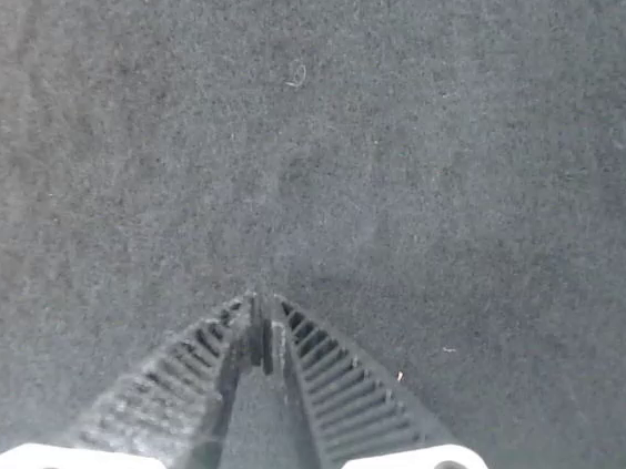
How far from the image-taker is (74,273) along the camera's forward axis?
0.138 m

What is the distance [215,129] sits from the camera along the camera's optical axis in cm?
14.1

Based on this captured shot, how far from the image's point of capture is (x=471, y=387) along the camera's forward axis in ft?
0.435

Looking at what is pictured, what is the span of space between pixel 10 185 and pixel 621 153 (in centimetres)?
16.9

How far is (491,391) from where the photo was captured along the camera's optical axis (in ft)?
0.435

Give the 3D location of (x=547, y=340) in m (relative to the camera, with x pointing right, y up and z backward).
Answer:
(0.061, -0.028, -0.134)

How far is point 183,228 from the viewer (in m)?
0.139

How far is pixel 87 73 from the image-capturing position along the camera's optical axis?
142 mm

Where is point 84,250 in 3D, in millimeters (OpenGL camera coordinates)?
(-63, -4, -138)

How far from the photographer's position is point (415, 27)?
143mm

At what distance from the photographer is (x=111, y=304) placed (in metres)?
0.138

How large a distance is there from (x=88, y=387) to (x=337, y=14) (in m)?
0.124

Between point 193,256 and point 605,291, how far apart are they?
4.39 inches

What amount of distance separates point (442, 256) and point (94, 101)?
10.6cm

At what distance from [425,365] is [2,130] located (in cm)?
13.4

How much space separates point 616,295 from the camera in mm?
138

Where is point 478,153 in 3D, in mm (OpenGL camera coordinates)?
(46, 22, -141)

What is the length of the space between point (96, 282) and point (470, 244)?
10.3 centimetres
